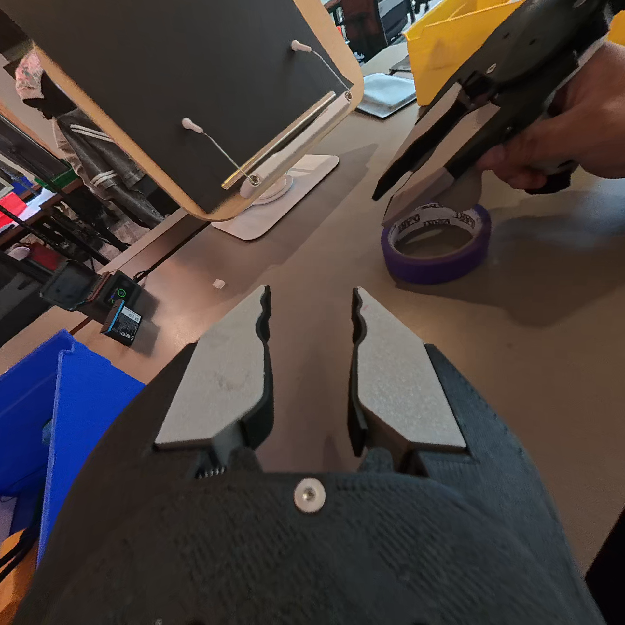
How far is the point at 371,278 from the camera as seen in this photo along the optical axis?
27.8 cm

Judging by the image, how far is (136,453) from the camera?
60 millimetres

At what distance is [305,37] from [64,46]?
0.270 m

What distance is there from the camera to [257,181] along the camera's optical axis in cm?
30.8

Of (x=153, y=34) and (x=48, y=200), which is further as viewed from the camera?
(x=48, y=200)

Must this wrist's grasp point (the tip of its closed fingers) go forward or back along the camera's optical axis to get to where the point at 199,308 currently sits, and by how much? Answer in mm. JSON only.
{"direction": "forward", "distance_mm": 207}

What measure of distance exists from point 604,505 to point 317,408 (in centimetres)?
16.8

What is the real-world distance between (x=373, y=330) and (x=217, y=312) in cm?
28.3

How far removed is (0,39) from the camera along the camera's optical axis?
10.097 ft

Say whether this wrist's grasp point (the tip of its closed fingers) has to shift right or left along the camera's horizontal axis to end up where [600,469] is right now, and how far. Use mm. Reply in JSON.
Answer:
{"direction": "right", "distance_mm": 155}

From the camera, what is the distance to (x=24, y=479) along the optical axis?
27.7 centimetres

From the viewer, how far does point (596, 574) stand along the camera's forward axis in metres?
0.123

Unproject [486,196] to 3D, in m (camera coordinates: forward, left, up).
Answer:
(0.285, -0.189, 0.127)

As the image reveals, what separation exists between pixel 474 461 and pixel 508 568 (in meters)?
0.020

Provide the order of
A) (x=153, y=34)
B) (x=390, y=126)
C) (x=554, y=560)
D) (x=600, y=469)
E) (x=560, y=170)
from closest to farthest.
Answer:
(x=554, y=560) → (x=600, y=469) → (x=560, y=170) → (x=153, y=34) → (x=390, y=126)

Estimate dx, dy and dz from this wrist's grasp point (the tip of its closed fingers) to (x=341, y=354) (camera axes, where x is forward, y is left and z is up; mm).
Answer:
(86, -27, -53)

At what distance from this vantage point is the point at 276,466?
20.4cm

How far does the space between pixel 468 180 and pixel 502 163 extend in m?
0.022

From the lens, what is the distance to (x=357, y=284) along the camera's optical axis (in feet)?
0.918

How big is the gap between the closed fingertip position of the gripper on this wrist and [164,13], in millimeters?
367

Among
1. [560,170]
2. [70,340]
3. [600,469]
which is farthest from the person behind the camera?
[70,340]

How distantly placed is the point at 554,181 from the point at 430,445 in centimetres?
27.2

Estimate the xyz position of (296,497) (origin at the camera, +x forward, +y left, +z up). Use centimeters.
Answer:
(5.0, 0.3, -3.5)

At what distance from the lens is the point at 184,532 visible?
45 mm

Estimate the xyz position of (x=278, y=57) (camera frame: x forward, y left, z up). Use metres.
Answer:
(0.331, 0.043, 0.323)

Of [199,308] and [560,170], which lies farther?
[199,308]

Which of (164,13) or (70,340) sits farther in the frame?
(164,13)
